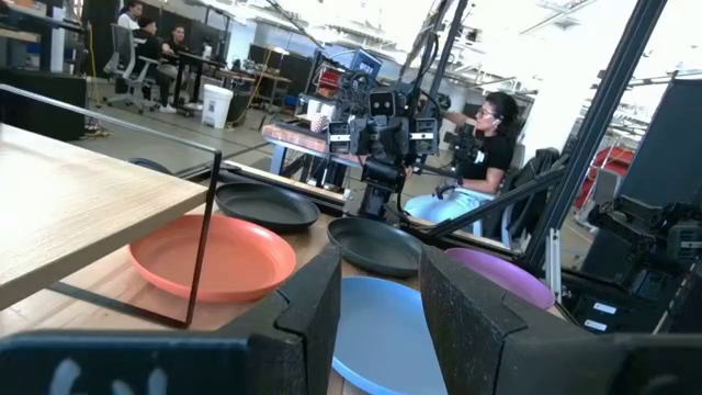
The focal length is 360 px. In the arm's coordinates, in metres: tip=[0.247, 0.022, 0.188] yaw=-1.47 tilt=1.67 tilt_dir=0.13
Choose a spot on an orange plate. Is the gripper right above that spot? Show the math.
Orange plate: pixel (249, 257)
Where the gripper would land: below the image
Gap right in the image ≈ -0.111 m
Gap up in the image ≈ 0.356 m
Image right, in the arm's axes = (cos(yaw), sin(yaw)) = (cos(-1.47), sin(-1.47)) = (0.101, -0.995)
Image up, in the arm's axes = (-sin(yaw), cos(yaw)) = (0.995, 0.101)
Move = gap right × image right + gap up × image up = -0.111 × (0.101, -0.995) + 0.356 × (0.995, 0.101) = (0.343, 0.146) m
New position = tip + move = (0.247, 0.022) + (0.343, 0.146) = (0.590, 0.168) m
Length of the move = √(0.343² + 0.146²) = 0.373 m
Lined up (within 0.02 m)? 0.373 ≥ 0.02, so no
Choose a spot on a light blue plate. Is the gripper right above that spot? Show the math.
Light blue plate: pixel (386, 361)
Where the gripper would land: below the image
Gap right in the image ≈ 0.080 m
Gap up in the image ≈ 0.224 m
Image right, in the arm's axes = (cos(yaw), sin(yaw)) = (cos(-1.47), sin(-1.47)) = (0.101, -0.995)
Image up, in the arm's axes = (-sin(yaw), cos(yaw)) = (0.995, 0.101)
Move = gap right × image right + gap up × image up = 0.080 × (0.101, -0.995) + 0.224 × (0.995, 0.101) = (0.231, -0.057) m
New position = tip + move = (0.247, 0.022) + (0.231, -0.057) = (0.478, -0.035) m
Length of the move = √(0.231² + (-0.057)²) = 0.238 m
Lined up (within 0.02 m)? 0.238 ≥ 0.02, so no
